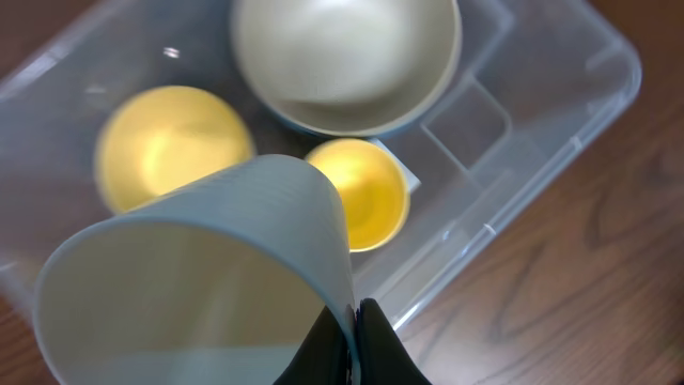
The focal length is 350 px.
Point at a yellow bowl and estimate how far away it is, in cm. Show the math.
Position in the image: (359, 167)
Edge pixels: (341, 139), (390, 239)
Size in the image = sqrt((390 - 341)^2 + (239 - 139)^2) = 111 px
True size ≈ 8.2 cm
Distance from the camera = focal length * true size / size in the image = 350 * 8.2 / 111 = 25.9 cm
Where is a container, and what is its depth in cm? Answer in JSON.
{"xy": [547, 80], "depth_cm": 36.6}
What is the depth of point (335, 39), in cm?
31.5
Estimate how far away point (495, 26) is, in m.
0.370
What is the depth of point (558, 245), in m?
0.350
